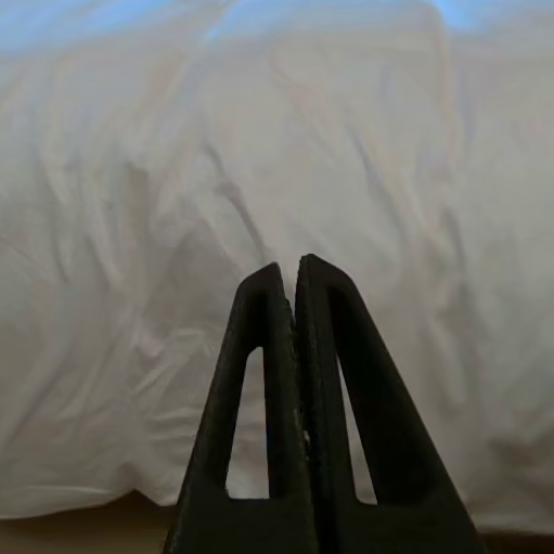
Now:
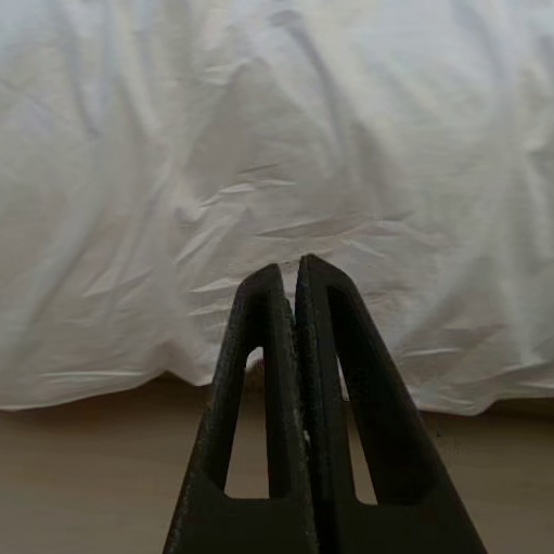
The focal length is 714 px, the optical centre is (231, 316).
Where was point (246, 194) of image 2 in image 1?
[196, 337]
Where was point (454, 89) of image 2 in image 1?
[367, 254]
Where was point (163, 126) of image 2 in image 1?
[124, 276]
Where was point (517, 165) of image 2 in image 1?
[426, 321]
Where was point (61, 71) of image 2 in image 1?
[42, 228]
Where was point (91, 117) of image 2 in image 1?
[65, 267]
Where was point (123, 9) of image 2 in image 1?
[95, 179]
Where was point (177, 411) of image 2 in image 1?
[155, 527]
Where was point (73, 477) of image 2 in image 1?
out of view
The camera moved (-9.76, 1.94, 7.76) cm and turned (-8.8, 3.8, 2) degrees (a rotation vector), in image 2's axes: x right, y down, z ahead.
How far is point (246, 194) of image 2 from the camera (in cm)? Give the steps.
Same point in image 1: (196, 337)
Lens distortion: small
With the camera's turn undone = (196, 337) rotated by (8.8, -3.8, -2) degrees = (147, 229)
Disparity in x = 147 − 246 = -99 px
Pixels from centre = 147 − 231 = -84 px
Depth = (focal length × move right − pixels from centre × move ahead) / disparity = (714 × (-9.76) − (-84) × 7.76) / (-99) = (-6968.64 − (-651.84)) / (-99) = -6316.8 / (-99) = 63.8 cm
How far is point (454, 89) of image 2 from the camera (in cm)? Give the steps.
Same point in image 1: (367, 254)
Lens distortion: small
With the camera's turn undone = (367, 254) rotated by (8.8, -3.8, -2) degrees = (317, 138)
Disparity in x = 317 − 454 = -137 px
Pixels from centre = 317 − 231 = 86 px
Depth = (focal length × move right − pixels from centre × move ahead) / disparity = (714 × (-9.76) − 86 × 7.76) / (-137) = (-6968.64 − 667.36) / (-137) = -7636 / (-137) = 55.7 cm
